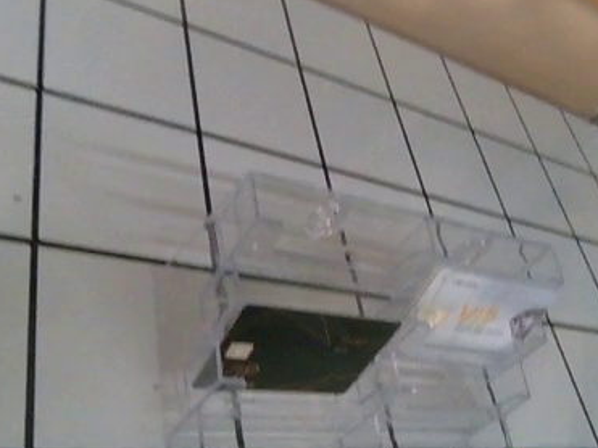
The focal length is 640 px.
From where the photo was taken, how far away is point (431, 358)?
33.9 centimetres

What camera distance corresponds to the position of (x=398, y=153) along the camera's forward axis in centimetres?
52.1

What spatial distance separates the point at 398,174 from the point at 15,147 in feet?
0.957

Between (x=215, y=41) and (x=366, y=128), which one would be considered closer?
(x=215, y=41)

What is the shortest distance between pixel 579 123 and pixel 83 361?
69.6cm

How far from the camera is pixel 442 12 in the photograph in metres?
0.670

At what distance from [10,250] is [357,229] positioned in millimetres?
232

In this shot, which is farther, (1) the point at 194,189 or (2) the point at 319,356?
(1) the point at 194,189

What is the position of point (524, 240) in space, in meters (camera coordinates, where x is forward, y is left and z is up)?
(0.561, -0.191, -0.015)

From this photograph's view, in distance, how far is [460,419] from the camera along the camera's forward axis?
395 millimetres

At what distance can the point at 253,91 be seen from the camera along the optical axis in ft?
1.498

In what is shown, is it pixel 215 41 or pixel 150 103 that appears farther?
pixel 215 41

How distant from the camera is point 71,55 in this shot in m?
0.371

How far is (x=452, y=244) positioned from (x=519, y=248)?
84 millimetres

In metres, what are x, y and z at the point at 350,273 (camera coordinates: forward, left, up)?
(0.410, -0.032, -0.032)

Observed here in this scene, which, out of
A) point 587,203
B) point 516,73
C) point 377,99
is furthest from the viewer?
point 516,73

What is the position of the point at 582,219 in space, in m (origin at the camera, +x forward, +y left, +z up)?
(0.654, -0.278, 0.003)

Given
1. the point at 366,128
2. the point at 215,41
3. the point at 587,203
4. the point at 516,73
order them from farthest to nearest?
the point at 516,73 → the point at 587,203 → the point at 366,128 → the point at 215,41

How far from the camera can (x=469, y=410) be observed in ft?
1.332

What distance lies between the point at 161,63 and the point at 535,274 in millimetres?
344

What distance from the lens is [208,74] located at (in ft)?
1.431

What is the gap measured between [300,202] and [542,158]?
14.26 inches

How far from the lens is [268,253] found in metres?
0.377
